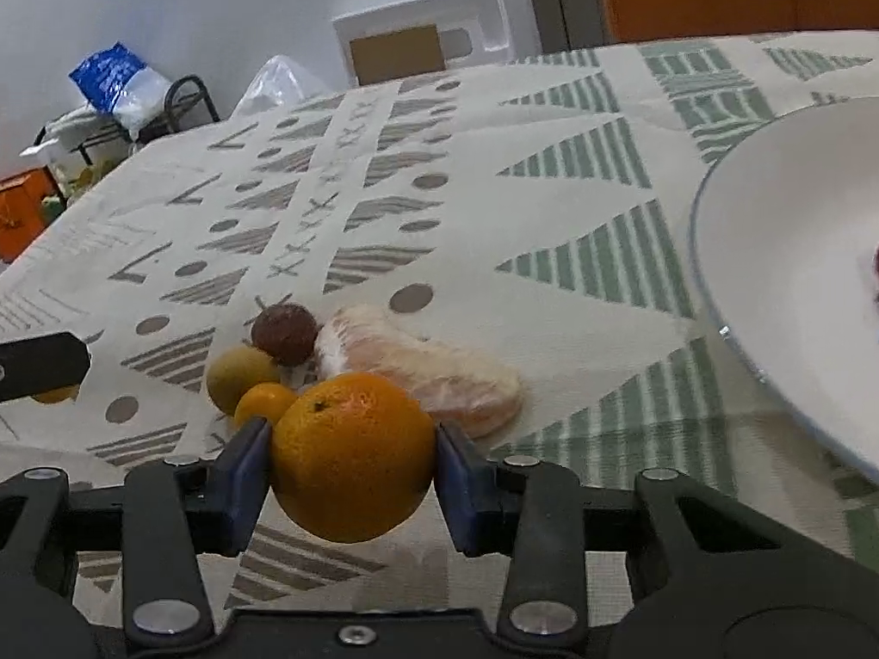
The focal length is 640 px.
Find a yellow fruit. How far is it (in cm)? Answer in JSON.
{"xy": [240, 368], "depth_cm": 22.8}
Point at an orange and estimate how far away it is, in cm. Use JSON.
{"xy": [355, 441], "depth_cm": 11.3}
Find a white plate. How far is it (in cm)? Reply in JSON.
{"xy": [795, 212], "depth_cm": 19.4}
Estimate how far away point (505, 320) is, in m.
0.229
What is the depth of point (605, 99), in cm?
34.2
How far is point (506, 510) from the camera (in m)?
0.090
